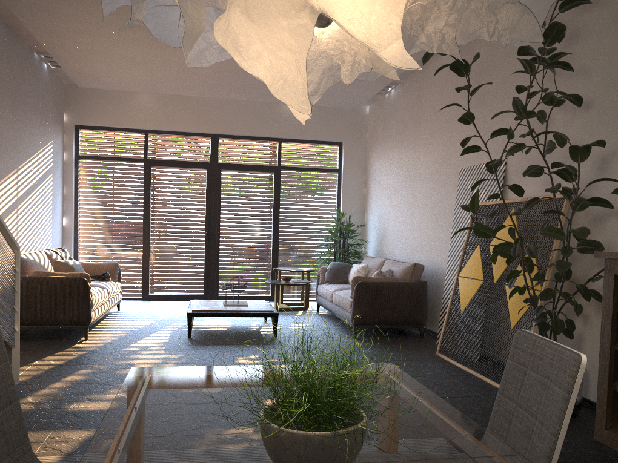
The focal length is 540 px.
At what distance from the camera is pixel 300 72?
100 centimetres

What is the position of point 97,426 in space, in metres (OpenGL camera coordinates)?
(-1.30, -1.20, -3.23)

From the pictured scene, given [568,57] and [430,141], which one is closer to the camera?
[568,57]

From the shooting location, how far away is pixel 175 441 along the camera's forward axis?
49.2 inches

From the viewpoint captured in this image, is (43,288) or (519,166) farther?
(43,288)

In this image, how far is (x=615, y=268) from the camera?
3195 millimetres

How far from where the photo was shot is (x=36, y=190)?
24.3 ft

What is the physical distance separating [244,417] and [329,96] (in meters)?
7.70

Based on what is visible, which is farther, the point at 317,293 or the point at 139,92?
the point at 139,92

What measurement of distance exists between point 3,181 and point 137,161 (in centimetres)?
304

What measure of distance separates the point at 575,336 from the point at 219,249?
644 centimetres

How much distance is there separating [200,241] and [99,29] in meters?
4.15

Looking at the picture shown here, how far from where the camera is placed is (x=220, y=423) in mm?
1377

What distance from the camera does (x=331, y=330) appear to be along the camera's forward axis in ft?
22.4

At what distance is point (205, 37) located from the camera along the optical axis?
4.63 ft

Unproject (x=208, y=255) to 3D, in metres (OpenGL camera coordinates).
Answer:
(-1.75, -0.42, -9.38)

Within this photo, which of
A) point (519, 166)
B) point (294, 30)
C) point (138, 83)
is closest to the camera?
point (294, 30)

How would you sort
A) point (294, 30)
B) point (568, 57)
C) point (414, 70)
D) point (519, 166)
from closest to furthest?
point (294, 30), point (568, 57), point (519, 166), point (414, 70)

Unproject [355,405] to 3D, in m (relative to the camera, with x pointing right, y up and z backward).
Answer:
(0.10, -0.39, -1.19)

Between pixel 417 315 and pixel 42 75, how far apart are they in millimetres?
6123

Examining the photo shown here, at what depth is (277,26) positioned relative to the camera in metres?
0.99

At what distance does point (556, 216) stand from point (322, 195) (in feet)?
18.8

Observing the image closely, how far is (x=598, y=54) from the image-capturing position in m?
4.05
